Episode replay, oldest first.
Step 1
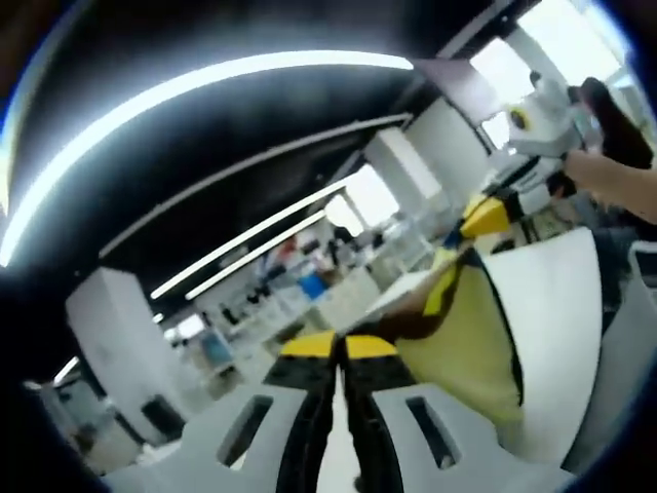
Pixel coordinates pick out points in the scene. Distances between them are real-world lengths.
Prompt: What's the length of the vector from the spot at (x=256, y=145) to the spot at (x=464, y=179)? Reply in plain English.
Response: Straight-line distance, the spot at (x=256, y=145) to the spot at (x=464, y=179): 14.4 feet.

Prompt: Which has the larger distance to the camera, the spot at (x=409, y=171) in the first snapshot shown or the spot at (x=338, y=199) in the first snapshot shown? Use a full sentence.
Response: Between the spot at (x=409, y=171) in the first snapshot shown and the spot at (x=338, y=199) in the first snapshot shown, the object deeper in the scene is the spot at (x=338, y=199) in the first snapshot shown.

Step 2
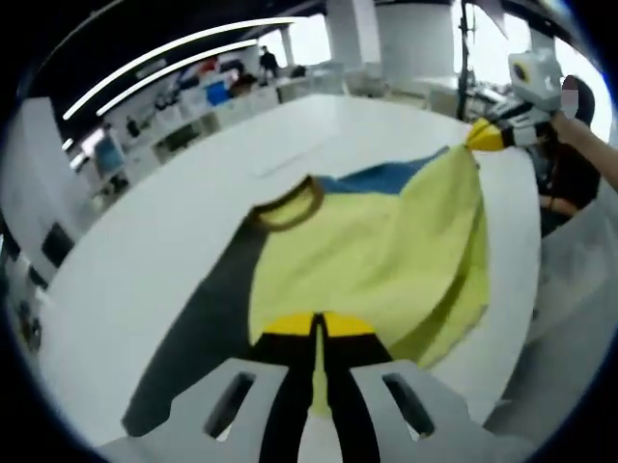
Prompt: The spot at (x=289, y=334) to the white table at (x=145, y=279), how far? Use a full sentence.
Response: The white table at (x=145, y=279) lies at a distance from the spot at (x=289, y=334) of about 1.2 feet.

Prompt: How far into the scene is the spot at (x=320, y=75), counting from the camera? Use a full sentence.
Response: The picture puts the spot at (x=320, y=75) at a depth of 6.9 feet.

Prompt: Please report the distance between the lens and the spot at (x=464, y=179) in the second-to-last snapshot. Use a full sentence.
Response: The range from the camera to the spot at (x=464, y=179) in the second-to-last snapshot is 14.2 feet.

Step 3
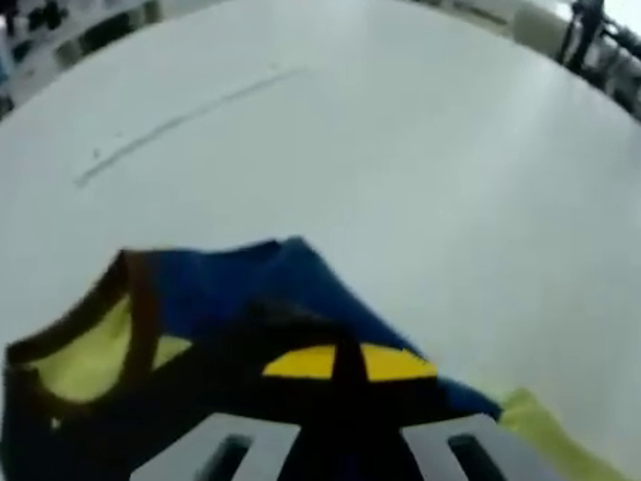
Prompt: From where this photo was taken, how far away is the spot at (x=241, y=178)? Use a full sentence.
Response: In camera coordinates, the spot at (x=241, y=178) has a depth of 0.7 feet.

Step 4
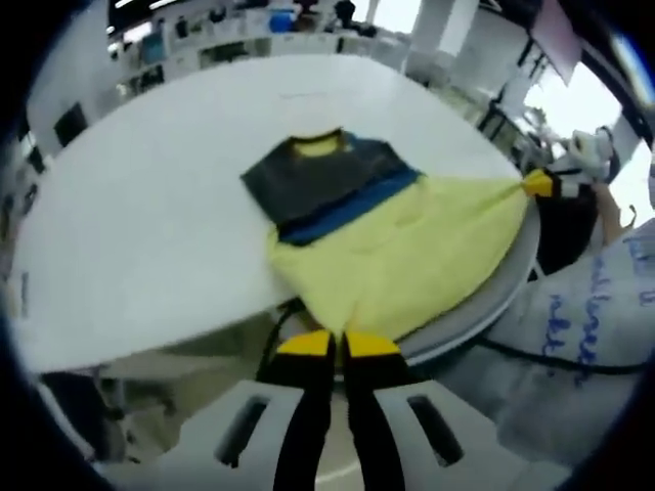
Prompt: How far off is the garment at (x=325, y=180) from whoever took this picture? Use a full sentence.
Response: The depth of the garment at (x=325, y=180) is 1.2 feet.

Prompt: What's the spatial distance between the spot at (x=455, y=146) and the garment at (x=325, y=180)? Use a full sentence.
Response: The distance separating the spot at (x=455, y=146) and the garment at (x=325, y=180) is roughly 1.5 feet.

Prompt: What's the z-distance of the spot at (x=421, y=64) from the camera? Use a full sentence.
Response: The spot at (x=421, y=64) is at a depth of 7.9 feet.

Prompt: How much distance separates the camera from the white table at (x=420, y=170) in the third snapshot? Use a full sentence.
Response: The camera sees the white table at (x=420, y=170) in the third snapshot at a depth of 0.7 feet.

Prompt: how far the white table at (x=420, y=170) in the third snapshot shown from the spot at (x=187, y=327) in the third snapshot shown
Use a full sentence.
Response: As the crow flies, the white table at (x=420, y=170) in the third snapshot shown to the spot at (x=187, y=327) in the third snapshot shown is 0.6 feet.

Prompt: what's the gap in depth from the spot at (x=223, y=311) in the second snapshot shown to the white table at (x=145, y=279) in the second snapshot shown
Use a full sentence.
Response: The depth of the white table at (x=145, y=279) in the second snapshot shown exceeds that of the spot at (x=223, y=311) in the second snapshot shown by 0.2 feet.

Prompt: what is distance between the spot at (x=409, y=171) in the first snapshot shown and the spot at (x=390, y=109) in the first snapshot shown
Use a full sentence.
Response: The spot at (x=409, y=171) in the first snapshot shown and the spot at (x=390, y=109) in the first snapshot shown are 4.5 feet apart.

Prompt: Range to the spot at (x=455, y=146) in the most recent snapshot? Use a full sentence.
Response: The camera sees the spot at (x=455, y=146) in the most recent snapshot at a depth of 1.8 feet.

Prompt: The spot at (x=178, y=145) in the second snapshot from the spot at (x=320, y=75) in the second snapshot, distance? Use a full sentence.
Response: The distance separating the spot at (x=178, y=145) in the second snapshot and the spot at (x=320, y=75) in the second snapshot is roughly 7.3 feet.

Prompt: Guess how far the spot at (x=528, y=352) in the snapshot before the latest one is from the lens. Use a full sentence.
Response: The distance between the lens and the spot at (x=528, y=352) in the snapshot before the latest one is 0.4 feet.

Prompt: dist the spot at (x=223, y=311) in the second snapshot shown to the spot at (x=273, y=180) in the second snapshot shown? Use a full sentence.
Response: The segment joining the spot at (x=223, y=311) in the second snapshot shown and the spot at (x=273, y=180) in the second snapshot shown has a length of 0.9 feet.

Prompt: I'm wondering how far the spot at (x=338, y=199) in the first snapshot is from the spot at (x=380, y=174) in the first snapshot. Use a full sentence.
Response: The spot at (x=380, y=174) in the first snapshot and the spot at (x=338, y=199) in the first snapshot are 9.1 feet apart.

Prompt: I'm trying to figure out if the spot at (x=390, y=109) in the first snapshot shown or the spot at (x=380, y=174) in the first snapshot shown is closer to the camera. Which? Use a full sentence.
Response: Of the spot at (x=390, y=109) in the first snapshot shown and the spot at (x=380, y=174) in the first snapshot shown, the lower depth value goes to the spot at (x=390, y=109) in the first snapshot shown.

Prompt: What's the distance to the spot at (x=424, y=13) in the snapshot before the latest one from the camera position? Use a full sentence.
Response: The spot at (x=424, y=13) in the snapshot before the latest one sits 1.6 feet from the camera.

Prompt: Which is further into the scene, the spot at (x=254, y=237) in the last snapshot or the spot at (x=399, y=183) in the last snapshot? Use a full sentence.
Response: Of the spot at (x=254, y=237) in the last snapshot and the spot at (x=399, y=183) in the last snapshot, the one sitting further away is the spot at (x=399, y=183) in the last snapshot.

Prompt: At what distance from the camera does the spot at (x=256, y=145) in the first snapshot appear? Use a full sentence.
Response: From where the picture was taken, the spot at (x=256, y=145) in the first snapshot is about 8.9 feet away.

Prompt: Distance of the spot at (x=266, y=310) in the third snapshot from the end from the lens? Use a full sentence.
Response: The spot at (x=266, y=310) in the third snapshot from the end appears at a camera distance of 0.7 feet.

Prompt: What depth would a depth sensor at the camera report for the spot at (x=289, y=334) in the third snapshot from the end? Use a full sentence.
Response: Measured from the camera, the spot at (x=289, y=334) in the third snapshot from the end is 0.3 feet away.

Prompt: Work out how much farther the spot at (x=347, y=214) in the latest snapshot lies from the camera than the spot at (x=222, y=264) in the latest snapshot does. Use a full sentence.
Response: The depth of the spot at (x=347, y=214) in the latest snapshot exceeds that of the spot at (x=222, y=264) in the latest snapshot by 0.2 feet.

